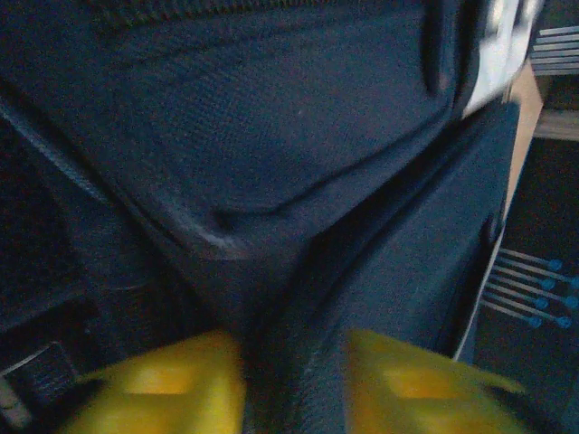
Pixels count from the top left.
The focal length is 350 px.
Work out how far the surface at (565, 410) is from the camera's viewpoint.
roughly 23.6 inches
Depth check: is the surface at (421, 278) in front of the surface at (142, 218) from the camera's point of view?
no
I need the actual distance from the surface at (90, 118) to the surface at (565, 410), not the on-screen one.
roughly 32.3 inches
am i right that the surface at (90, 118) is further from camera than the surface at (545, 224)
no
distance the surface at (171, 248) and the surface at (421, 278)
roughly 4.7 inches
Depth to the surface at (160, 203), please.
roughly 2.6 inches
